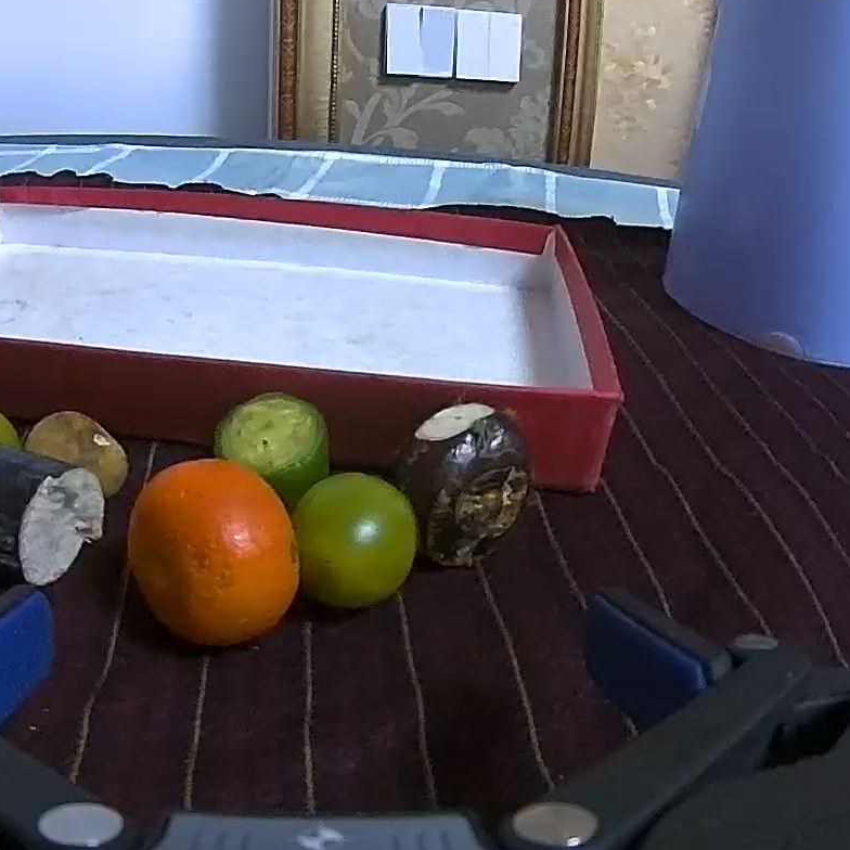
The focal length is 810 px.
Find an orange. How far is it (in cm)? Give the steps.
Location: (214, 562)
Endpoints: (194, 461), (229, 644)
Span in pixels = √((229 - 194)² + (644 - 461)²) = 186 px
Real span ≈ 4.3 cm
Distance from the camera = focal length × real span / span in pixels = 810 × 4.3 / 186 = 18.7 cm
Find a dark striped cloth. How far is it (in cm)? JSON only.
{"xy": [840, 513], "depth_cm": 23.0}
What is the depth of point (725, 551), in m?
0.215
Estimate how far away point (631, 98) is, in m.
1.019
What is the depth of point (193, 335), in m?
0.337
